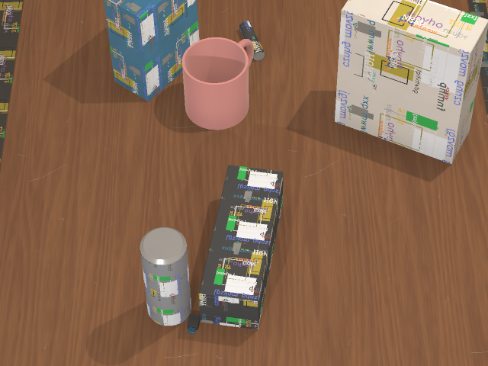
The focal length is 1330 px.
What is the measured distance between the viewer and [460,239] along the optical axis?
5.467 feet

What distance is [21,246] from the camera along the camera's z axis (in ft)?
5.474

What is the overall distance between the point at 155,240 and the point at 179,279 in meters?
0.055

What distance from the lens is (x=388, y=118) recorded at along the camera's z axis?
1737 millimetres

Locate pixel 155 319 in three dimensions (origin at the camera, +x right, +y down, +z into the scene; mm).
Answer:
(-105, 164, 1584)

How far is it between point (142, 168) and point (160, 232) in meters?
0.250

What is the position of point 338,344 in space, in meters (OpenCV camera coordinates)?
(0.112, 0.191, 1.572)

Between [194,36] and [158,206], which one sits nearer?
[158,206]

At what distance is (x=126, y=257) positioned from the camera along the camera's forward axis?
165.6cm

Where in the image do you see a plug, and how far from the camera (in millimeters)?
(193,323), 1585 millimeters

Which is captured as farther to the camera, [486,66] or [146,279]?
[486,66]

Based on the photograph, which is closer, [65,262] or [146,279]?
[146,279]

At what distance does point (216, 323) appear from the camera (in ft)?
5.215

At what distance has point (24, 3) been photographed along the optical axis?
1.949 metres

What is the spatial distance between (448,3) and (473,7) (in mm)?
1150

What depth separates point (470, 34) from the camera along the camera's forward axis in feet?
5.255

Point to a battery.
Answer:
(252, 36)

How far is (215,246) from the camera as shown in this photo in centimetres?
158.7

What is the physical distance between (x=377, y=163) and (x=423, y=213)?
3.88 inches
